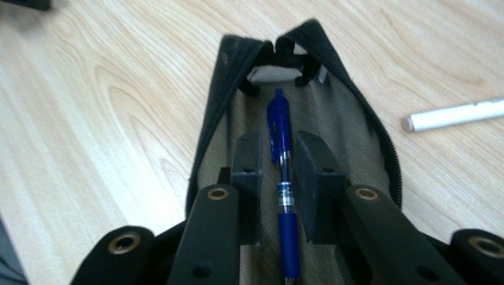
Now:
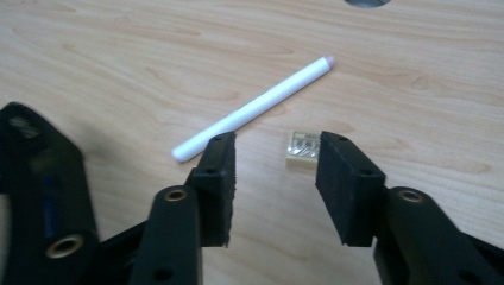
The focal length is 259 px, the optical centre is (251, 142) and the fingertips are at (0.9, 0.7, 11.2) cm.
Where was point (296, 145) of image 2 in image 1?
out of view
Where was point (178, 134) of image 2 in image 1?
[406, 99]
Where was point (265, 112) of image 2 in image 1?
out of view
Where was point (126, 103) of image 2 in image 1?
[355, 43]
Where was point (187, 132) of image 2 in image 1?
[416, 101]
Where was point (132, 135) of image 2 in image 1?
[358, 80]
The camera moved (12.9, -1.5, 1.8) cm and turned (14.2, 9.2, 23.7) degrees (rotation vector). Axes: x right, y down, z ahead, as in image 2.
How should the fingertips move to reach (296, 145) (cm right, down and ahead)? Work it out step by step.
Match in image 1: out of view, so can't triangulate
Depth by eye: about 16.9 cm
Right of the camera = (x - centre x) * depth / focal length = (296 - 251) * 16.9 / 259 = 2.9 cm
Down from the camera = (y - centre y) * depth / focal length = (145 - 142) * 16.9 / 259 = 0.2 cm
From the fingertips = (right, down, depth) - fingertips = (2.9, 0.2, 16.9) - (0.9, 0.7, 11.2) = (2.0, -0.5, 5.7) cm
Between the fingers? no
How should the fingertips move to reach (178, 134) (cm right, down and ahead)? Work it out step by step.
Match in image 1: (406, 99)
Lens distortion: small
Corrected for the turn = (406, 99) rotated by (-14.2, -9.2, -23.7) degrees = (337, 118)
Shift in x = 337 - 178 = 159 px
Pixels from centre = 337 - 251 = 86 px
Depth = (focal length * move right - pixels from centre * move ahead) / shift = (259 * 12.9 - 86 * 1.8) / 159 = (3341.1 - 154.8) / 159 = 3186.3 / 159 = 20.0 cm
Right of the camera = (x - centre x) * depth / focal length = (178 - 251) * 20.0 / 259 = -5.6 cm
Down from the camera = (y - centre y) * depth / focal length = (134 - 142) * 20.0 / 259 = -0.6 cm
From the fingertips = (right, down, depth) - fingertips = (-5.6, -0.6, 20.0) - (0.9, 0.7, 11.2) = (-6.5, -1.3, 8.8) cm
Between the fingers? no
